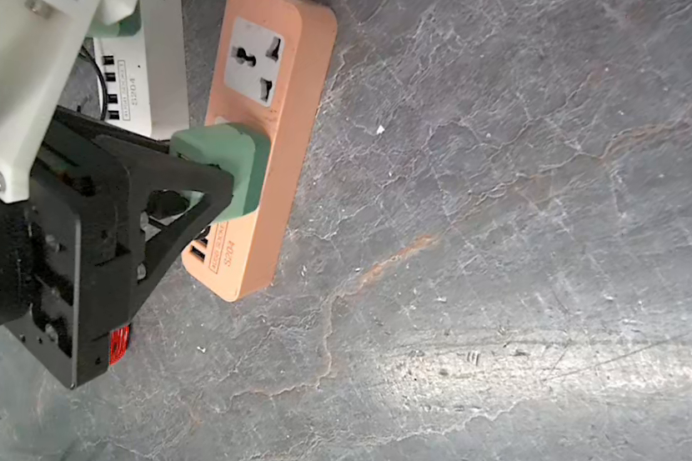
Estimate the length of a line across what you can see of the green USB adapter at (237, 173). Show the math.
Physical size ≈ 4.8 cm
Endpoints: (207, 126), (258, 205)
Size in the image = √((258 - 207)² + (205 - 126)²) = 94 px
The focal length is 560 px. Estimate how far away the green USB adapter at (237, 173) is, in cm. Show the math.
Distance = focal length × physical size / size in the image = 560 × 4.8 / 94 = 28.6 cm
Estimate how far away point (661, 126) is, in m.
0.21
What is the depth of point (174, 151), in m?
0.27
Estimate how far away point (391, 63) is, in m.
0.27
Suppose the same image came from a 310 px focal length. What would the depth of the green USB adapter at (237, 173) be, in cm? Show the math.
Distance = focal length × physical size / size in the image = 310 × 4.8 / 94 = 15.8 cm
